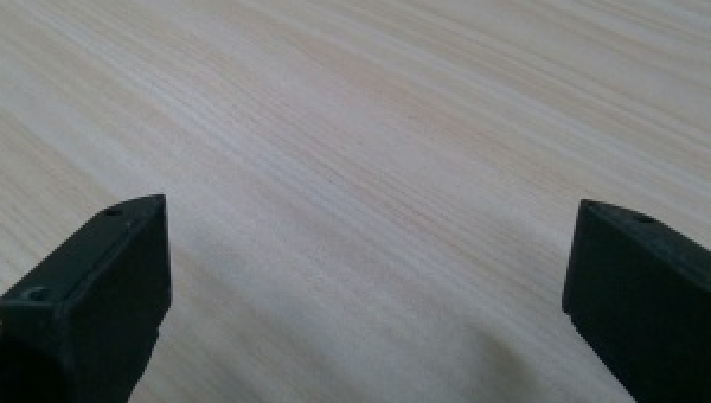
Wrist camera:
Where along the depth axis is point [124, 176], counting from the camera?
133 mm
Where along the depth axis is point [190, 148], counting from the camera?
140 mm
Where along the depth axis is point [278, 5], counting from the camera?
176 mm
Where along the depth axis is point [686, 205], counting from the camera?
143 mm
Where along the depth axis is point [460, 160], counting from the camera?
145 mm
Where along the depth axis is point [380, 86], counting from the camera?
158 mm
